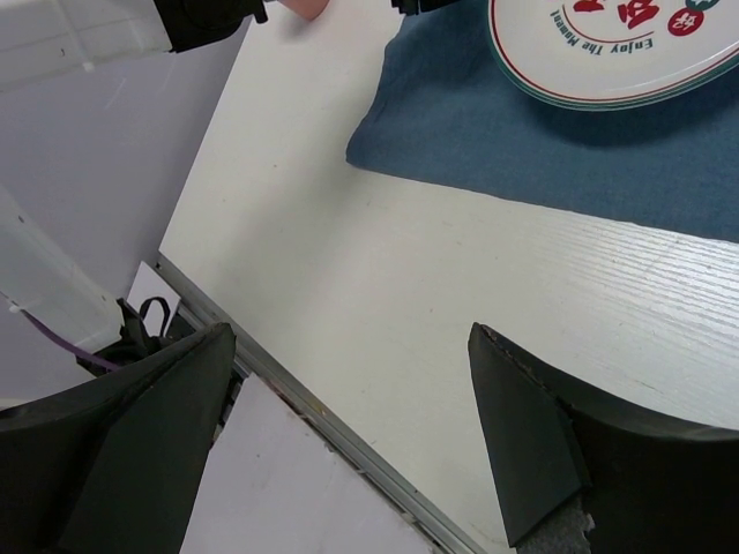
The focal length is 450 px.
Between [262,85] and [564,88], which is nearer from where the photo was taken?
[564,88]

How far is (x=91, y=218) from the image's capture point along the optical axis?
756 millimetres

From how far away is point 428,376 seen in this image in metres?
0.38

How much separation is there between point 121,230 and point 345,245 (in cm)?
51.8

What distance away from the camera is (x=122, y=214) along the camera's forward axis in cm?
78.5

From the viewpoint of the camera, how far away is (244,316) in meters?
0.58

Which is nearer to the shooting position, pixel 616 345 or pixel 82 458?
pixel 82 458

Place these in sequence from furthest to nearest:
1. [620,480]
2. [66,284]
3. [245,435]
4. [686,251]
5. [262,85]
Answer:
[262,85]
[245,435]
[66,284]
[686,251]
[620,480]

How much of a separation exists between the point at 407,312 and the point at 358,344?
0.06 metres

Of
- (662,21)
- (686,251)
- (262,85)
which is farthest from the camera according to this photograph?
(262,85)

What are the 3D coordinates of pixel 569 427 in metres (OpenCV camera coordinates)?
(0.034, 0.025, 0.077)

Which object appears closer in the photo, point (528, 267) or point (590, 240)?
point (590, 240)

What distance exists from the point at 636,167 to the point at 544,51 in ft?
0.42

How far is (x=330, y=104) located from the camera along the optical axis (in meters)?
0.56

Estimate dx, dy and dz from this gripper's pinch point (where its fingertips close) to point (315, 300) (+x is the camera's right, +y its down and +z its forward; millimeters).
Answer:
(-53, 2, 346)

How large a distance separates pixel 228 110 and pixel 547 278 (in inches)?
24.40

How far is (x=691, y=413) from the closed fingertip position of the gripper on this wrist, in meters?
0.23

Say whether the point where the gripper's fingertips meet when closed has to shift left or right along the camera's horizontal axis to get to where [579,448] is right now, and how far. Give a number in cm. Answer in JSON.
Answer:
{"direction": "right", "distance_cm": 4.1}

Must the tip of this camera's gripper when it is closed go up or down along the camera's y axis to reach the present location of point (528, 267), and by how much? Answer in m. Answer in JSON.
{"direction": "up", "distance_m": 0.029}

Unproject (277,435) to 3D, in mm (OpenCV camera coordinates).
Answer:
(-98, 161, 479)

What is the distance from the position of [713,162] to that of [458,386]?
22.7 centimetres

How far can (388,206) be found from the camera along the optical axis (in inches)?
17.94

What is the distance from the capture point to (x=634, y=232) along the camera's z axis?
30.0 centimetres

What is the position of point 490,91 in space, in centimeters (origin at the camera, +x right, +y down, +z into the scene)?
(10.7, -17.1, 40.0)

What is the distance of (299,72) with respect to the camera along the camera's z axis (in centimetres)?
62.2

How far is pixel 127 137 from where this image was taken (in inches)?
29.54

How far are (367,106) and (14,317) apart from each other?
0.67 m
